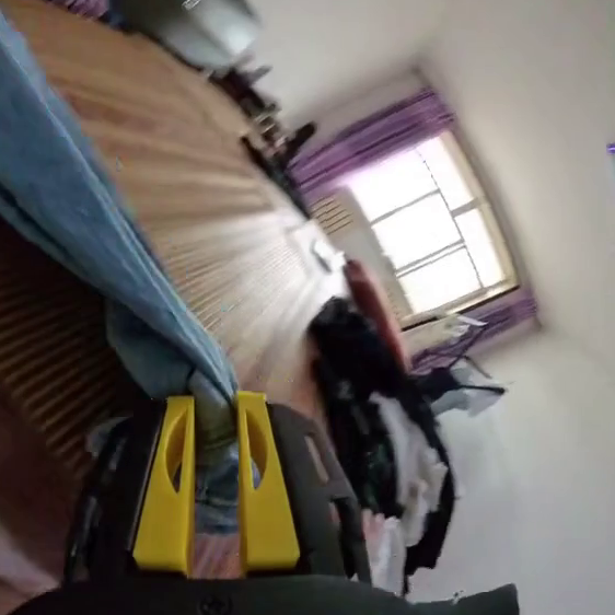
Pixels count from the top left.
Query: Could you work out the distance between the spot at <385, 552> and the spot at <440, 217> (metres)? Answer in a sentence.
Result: The segment joining the spot at <385, 552> and the spot at <440, 217> has a length of 4.79 metres.
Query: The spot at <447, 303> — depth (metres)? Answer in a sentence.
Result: In this image, the depth of the spot at <447, 303> is roughly 4.68 metres.
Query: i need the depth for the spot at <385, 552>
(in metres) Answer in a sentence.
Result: The photo places the spot at <385, 552> at a depth of 0.40 metres.
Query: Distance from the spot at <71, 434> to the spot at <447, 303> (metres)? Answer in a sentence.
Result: A straight line from the spot at <447, 303> to the spot at <71, 434> would be 5.08 metres long.
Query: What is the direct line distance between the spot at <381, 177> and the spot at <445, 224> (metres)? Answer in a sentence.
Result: The vector from the spot at <381, 177> to the spot at <445, 224> has a length of 1.15 metres.
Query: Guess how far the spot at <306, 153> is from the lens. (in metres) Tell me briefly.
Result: The scene depth at the spot at <306, 153> is 4.24 metres.
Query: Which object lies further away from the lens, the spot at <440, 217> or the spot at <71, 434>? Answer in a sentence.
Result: Looking at the spot at <440, 217> and the spot at <71, 434>, the one further back is the spot at <440, 217>.
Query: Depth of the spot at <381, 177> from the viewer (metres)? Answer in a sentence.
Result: From the viewpoint of this photo, the spot at <381, 177> is 4.40 metres away.
